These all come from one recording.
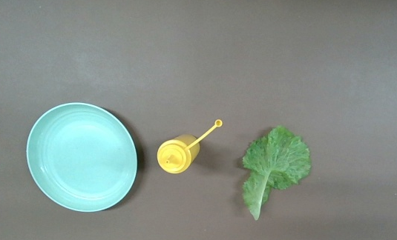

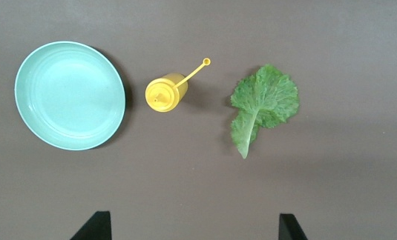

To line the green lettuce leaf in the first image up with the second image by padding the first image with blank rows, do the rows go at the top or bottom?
Bottom.
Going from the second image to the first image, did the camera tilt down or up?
Up.
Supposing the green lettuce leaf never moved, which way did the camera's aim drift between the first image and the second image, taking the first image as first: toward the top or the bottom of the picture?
The bottom.
